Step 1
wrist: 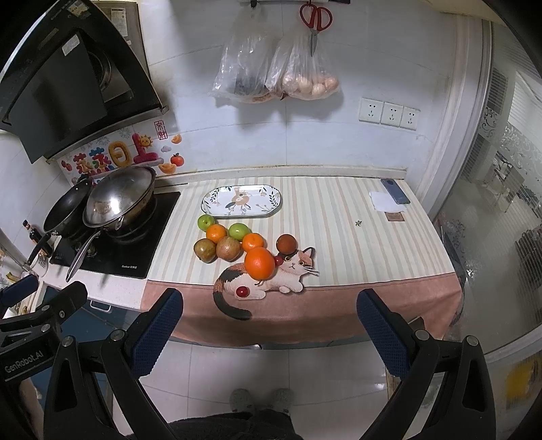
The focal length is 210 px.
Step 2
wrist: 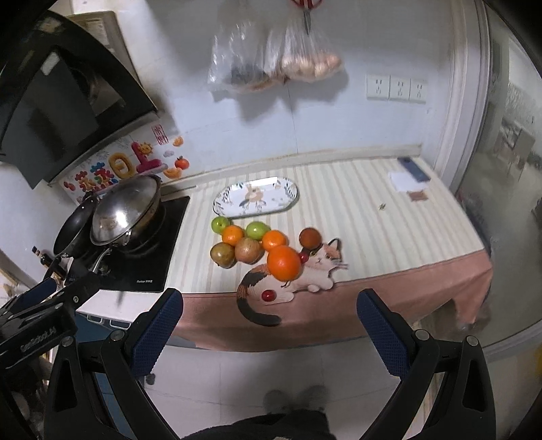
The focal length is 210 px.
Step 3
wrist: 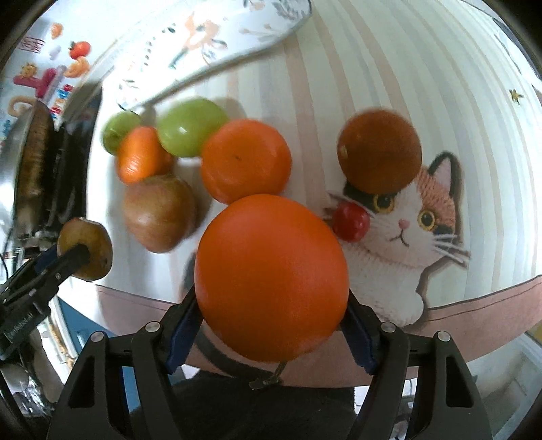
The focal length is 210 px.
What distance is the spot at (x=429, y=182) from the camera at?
roughly 11.9 centimeters
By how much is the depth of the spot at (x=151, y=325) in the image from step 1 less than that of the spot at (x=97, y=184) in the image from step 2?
68.3 centimeters
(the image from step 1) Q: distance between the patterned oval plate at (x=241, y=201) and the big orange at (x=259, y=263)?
roughly 30.5 centimeters
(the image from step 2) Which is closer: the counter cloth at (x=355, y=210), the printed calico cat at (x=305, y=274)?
the printed calico cat
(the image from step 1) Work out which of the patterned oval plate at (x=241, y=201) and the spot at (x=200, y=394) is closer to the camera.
the patterned oval plate at (x=241, y=201)
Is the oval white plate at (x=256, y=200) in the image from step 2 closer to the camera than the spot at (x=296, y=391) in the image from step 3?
no
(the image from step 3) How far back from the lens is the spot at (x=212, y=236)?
roughly 8.4 centimeters
